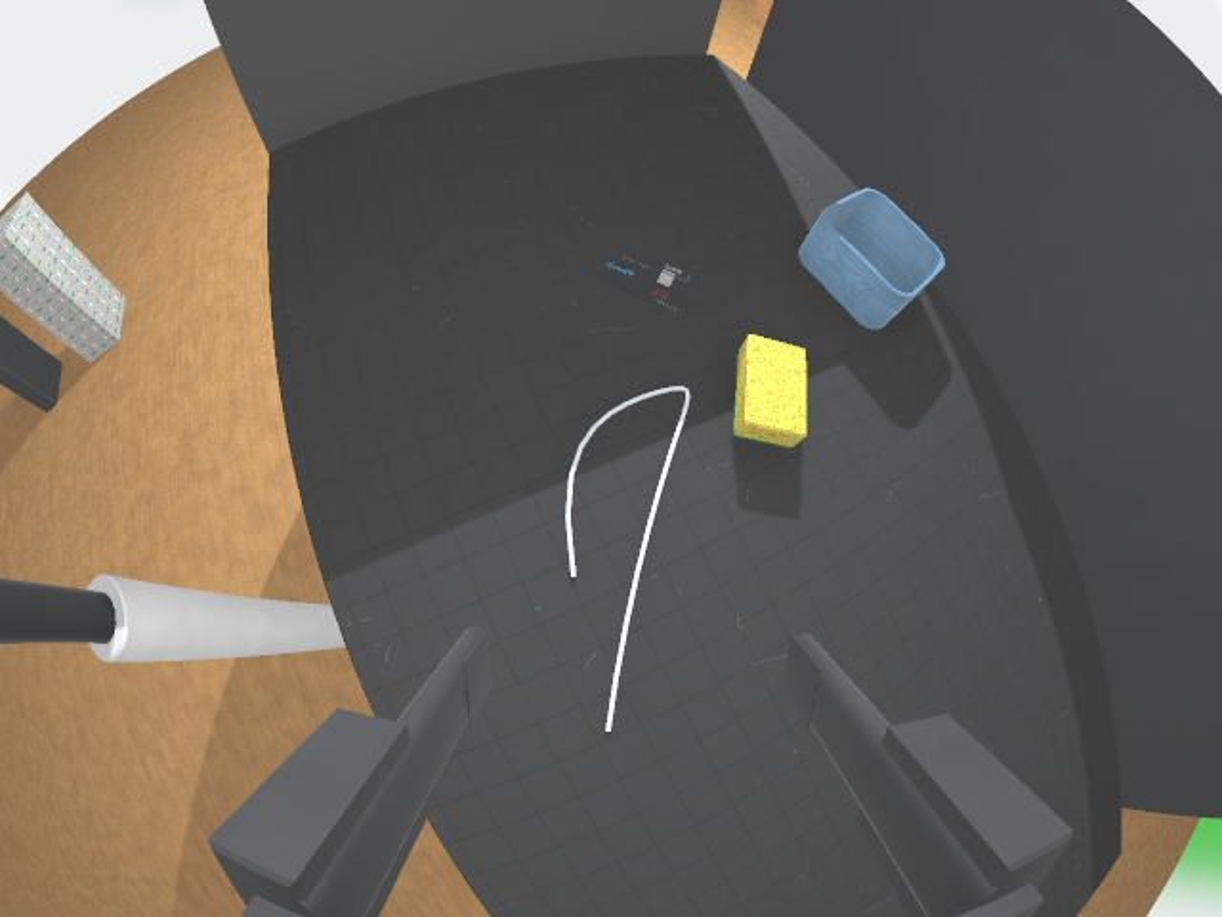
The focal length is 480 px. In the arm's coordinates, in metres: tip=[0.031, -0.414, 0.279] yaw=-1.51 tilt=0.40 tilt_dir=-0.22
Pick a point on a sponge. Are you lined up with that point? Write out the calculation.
Sponge: pixel (770, 394)
Going straight down, the gripper lands at: (595, 636)
Offset right in the picture ~ 0.138 m
Offset up in the picture ~ 0.200 m
Picture right, in the arm's axes = (cos(yaw), sin(yaw)) = (cos(-1.51), sin(-1.51)) = (0.061, -0.998)
Picture up, in the arm's axes = (-sin(yaw), cos(yaw)) = (0.998, 0.061)
Move = offset right * picture right + offset up * picture up = 0.138 * (0.061, -0.998) + 0.200 * (0.998, 0.061) = (0.208, -0.126) m
Goal = tip + move = (0.031, -0.414) + (0.208, -0.126) = (0.239, -0.540) m
Distance to move = sqrt(0.208**2 + (-0.126)**2) = 0.243 m
Lined up (within 0.02 m)? 0.243 >= 0.02, so no
